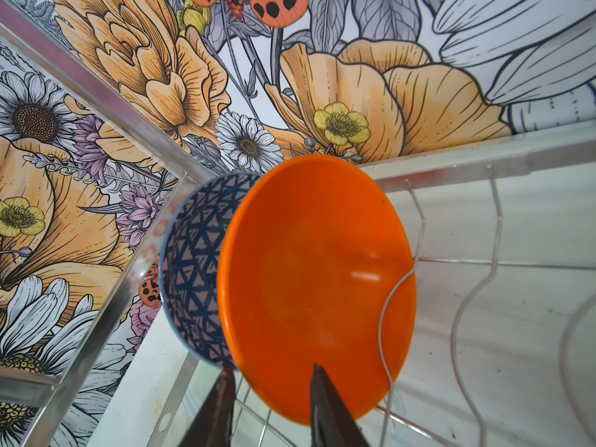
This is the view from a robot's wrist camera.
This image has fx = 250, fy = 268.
fingertip-to-navy-triangle bowl at (191, 271) lateral offset (cm; count right as positive): -4.2
approach-axis distance from the jaw tips to the plain orange bowl at (308, 278) (cm): 4.7
offset from gripper axis to the plain orange bowl at (308, 278) (cm; positive means right and up): [2.1, 0.9]
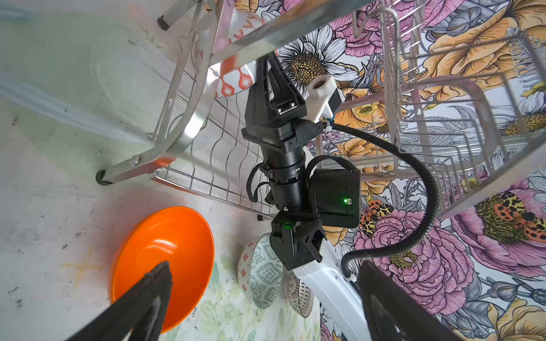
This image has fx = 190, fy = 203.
fingertip-to-plain orange bowl at (185, 245) lateral offset (cm; count right as positive): -10.2
approach-axis distance from the jaw tips to the plain orange bowl at (185, 245) (cm): 11.8
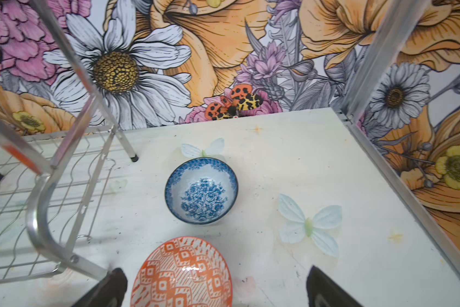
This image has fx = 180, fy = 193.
fingertip-to-orange-red bowl at (182, 283) lateral offset (cm; positive means right): -4.3
approach-axis distance from the jaw tips to the orange-red bowl at (182, 283) (cm): 10.3
